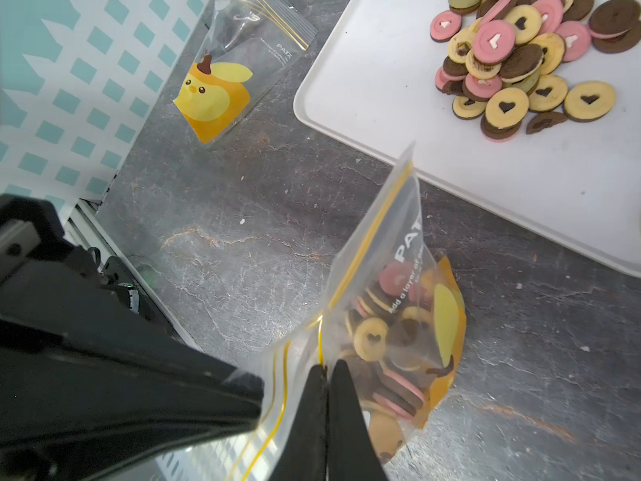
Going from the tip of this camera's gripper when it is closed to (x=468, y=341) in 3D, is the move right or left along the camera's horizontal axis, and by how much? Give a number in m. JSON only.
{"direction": "right", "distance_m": 0.120}

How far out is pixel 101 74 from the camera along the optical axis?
505mm

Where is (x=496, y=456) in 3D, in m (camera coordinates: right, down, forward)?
(0.130, 0.148, 0.200)

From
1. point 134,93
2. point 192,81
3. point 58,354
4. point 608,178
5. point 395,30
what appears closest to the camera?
point 58,354

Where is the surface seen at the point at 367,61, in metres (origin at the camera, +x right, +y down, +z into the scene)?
(0.058, -0.202, 0.320)

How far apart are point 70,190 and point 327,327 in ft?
2.24

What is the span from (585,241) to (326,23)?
1.248 feet

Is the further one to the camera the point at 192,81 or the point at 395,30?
the point at 192,81

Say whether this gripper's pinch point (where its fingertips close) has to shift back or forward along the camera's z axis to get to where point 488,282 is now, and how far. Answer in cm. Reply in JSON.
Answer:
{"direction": "forward", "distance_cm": 12.7}

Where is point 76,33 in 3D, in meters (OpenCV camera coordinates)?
(-0.419, -0.331, 0.458)

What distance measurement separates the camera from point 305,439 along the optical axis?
6.5cm

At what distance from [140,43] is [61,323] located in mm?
661

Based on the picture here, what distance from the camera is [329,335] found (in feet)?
0.34

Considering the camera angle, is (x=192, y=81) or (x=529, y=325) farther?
(x=192, y=81)

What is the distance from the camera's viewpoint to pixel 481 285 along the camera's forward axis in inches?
8.89

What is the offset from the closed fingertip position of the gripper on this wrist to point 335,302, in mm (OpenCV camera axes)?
(4, -26, 9)

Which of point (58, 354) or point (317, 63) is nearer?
point (58, 354)

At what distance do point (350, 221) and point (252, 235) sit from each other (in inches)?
5.14

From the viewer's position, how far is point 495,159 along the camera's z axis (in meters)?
0.24

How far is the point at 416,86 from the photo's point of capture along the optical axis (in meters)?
0.29

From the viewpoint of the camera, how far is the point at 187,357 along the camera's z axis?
0.301 ft

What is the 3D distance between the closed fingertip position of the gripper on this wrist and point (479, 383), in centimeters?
17.9

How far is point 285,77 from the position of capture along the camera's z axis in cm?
38.1

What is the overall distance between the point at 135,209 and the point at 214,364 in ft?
1.56

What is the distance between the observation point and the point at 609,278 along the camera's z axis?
0.19 meters

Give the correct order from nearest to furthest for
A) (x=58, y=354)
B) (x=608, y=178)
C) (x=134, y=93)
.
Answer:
(x=58, y=354)
(x=608, y=178)
(x=134, y=93)

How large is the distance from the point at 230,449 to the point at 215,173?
0.32 m
